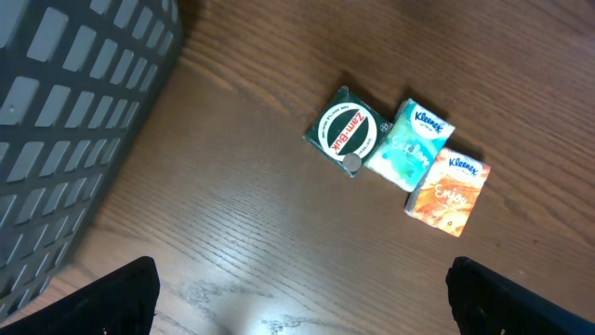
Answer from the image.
longest side of the teal tissue pack (inches): 2.9
the teal tissue pack physical width (inches): 1.9
camera-to-teal tissue pack distance (inches): 11.0
